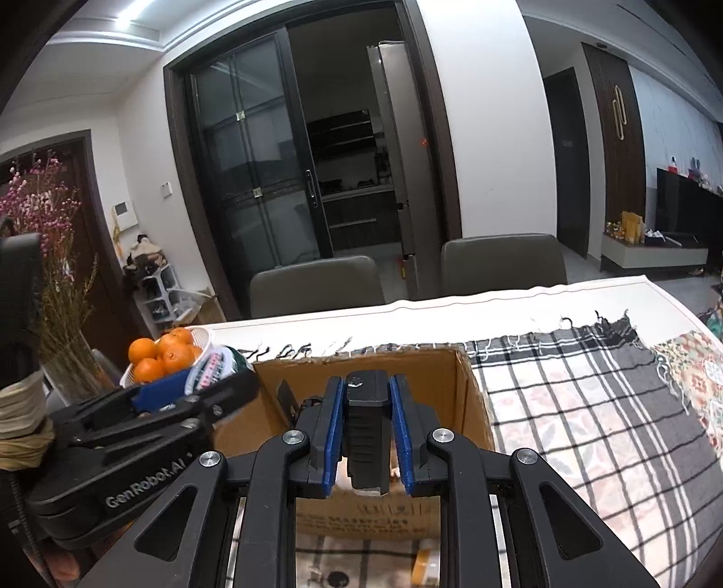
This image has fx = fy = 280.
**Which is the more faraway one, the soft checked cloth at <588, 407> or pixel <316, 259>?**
My answer is pixel <316, 259>.

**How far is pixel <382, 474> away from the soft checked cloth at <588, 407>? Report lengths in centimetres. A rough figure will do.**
Best guess: 38 cm.

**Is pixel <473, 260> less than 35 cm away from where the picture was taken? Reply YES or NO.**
NO

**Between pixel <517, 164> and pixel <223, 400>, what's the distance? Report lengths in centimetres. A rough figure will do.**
Approximately 154 cm.

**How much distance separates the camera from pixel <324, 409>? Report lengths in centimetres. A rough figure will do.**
It's 9 cm away.

